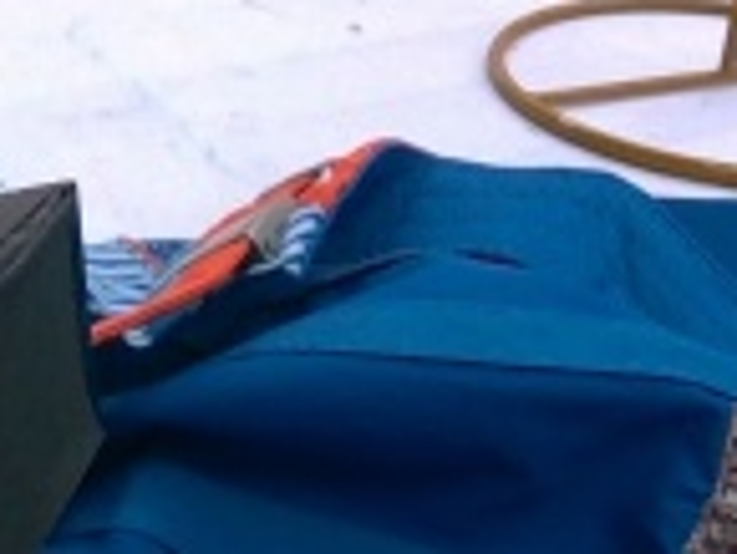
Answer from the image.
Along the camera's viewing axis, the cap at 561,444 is 16.3 centimetres out.
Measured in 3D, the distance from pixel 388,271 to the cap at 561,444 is 4.4 centimetres.
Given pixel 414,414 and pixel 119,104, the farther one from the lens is pixel 119,104.
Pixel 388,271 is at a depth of 18.9 centimetres.
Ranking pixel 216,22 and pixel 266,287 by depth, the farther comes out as pixel 216,22.
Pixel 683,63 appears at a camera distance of 37.7 centimetres.
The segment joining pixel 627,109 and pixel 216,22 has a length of 15.4 centimetres.
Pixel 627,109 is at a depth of 34.0 centimetres.
